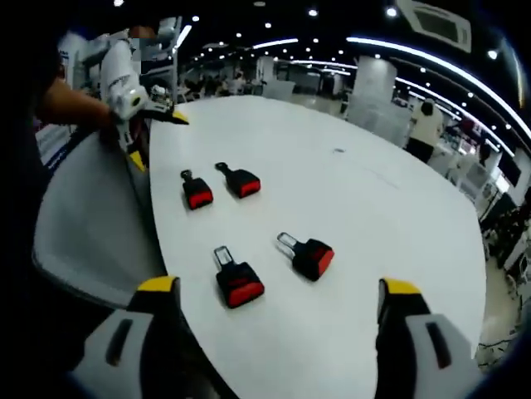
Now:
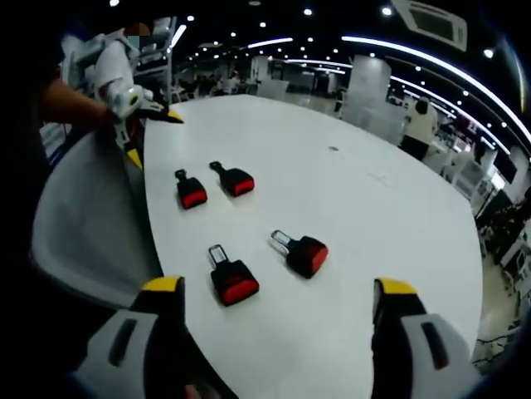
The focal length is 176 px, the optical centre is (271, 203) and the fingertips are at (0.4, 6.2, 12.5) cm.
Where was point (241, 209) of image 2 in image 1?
[247, 211]
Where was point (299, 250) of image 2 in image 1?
[306, 253]
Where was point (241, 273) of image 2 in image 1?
[247, 275]
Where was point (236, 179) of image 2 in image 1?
[242, 181]
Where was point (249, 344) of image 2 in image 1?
[253, 347]
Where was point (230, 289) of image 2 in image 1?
[236, 291]
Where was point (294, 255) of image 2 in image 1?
[300, 258]
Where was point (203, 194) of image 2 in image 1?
[209, 194]
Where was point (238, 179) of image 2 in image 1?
[244, 180]
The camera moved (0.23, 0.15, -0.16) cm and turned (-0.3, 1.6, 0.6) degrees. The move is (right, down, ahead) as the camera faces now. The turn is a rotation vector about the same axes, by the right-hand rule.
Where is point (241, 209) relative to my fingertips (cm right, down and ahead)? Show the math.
Same point in image 1: (247, 211)
Lens distortion: small
With the camera's turn undone = (247, 211) rotated by (0.3, -1.6, -0.6) degrees = (242, 210)
Disparity in x = 242 − 241 = 1 px, too small to triangulate
Depth by eye ≈ 31.7 cm
Right of the camera = (x − centre x) × depth / focal length = (241 − 271) × 31.7 / 176 = -5.4 cm
Down from the camera = (y − centre y) × depth / focal length = (209 − 203) × 31.7 / 176 = 1.1 cm
Offset = (right, down, depth) − fingertips = (-5.4, 1.1, 31.7) − (0.4, 6.2, 12.5) = (-5.8, -5.1, 19.2) cm
Is that point where the fingertips would close? no
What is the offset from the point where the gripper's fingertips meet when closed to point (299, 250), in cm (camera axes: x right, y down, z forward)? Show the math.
Same point in image 1: (306, 253)
Lens distortion: small
With the camera's turn undone = (306, 253) rotated by (0.3, -1.6, -0.6) degrees = (301, 251)
Disparity in x = 301 − 299 = 2 px, too small to triangulate
Depth by eye ≈ 23.0 cm
Right of the camera ≈ 3.8 cm
Down from the camera ≈ 6.3 cm
Offset = (right, down, depth) − fingertips = (3.8, 6.3, 23.0) − (0.4, 6.2, 12.5) = (3.4, 0.1, 10.5) cm
Is that point where the fingertips would close? no
